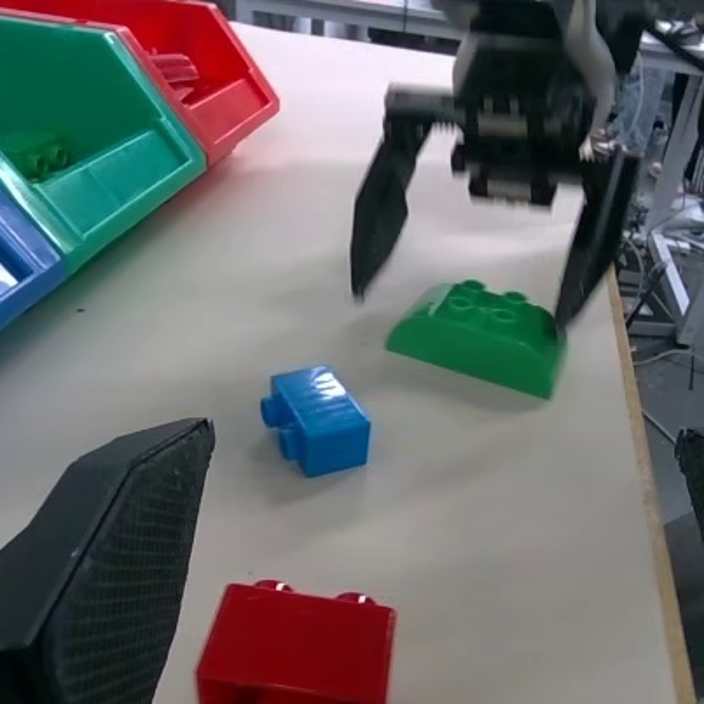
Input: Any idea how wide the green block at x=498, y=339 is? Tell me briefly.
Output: Roughly 3.1 centimetres.
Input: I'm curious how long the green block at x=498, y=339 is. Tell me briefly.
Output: Roughly 5.4 centimetres at its longest.
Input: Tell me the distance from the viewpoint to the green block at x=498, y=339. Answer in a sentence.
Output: I'd estimate 23.7 centimetres.
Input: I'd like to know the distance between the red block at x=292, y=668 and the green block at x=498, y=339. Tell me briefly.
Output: About 14.9 centimetres.
